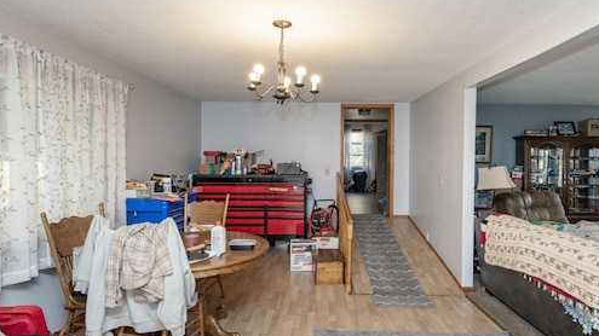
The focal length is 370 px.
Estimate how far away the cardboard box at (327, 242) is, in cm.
482.8
